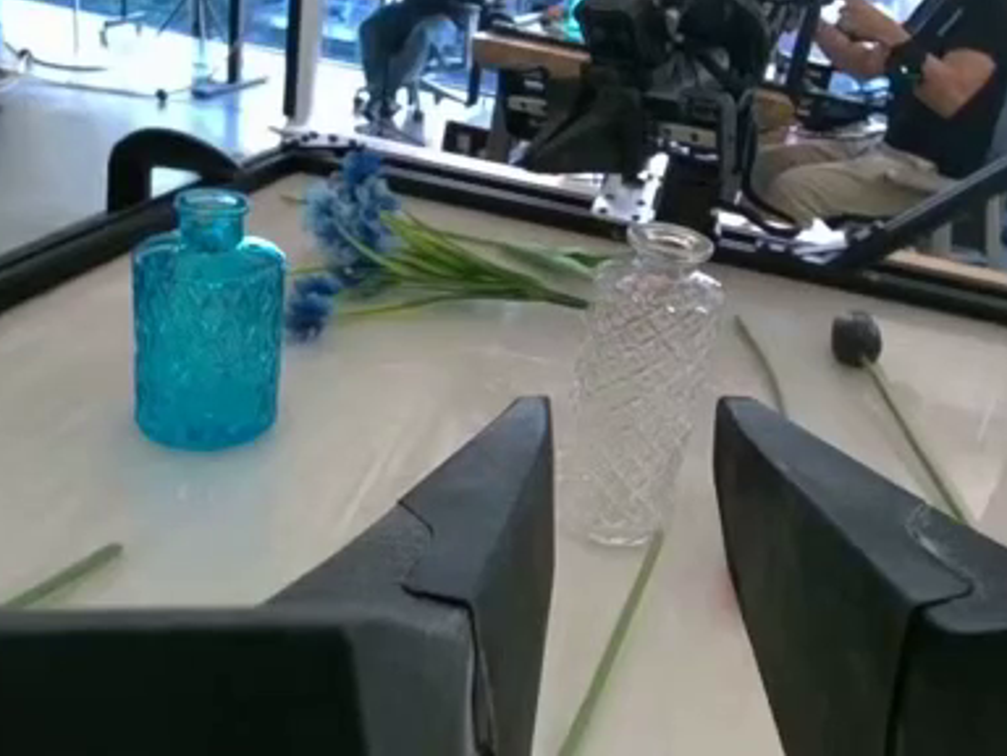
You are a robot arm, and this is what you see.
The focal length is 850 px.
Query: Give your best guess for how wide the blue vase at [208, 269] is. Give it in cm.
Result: 5.9 cm
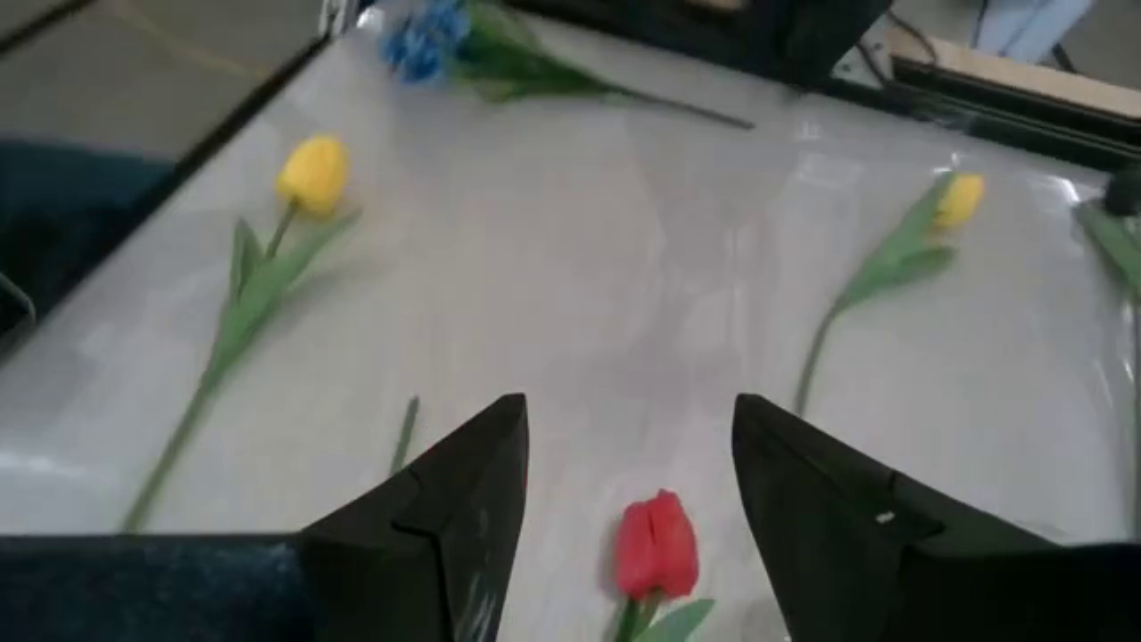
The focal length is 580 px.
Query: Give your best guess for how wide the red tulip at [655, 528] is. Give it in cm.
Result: 3.2 cm
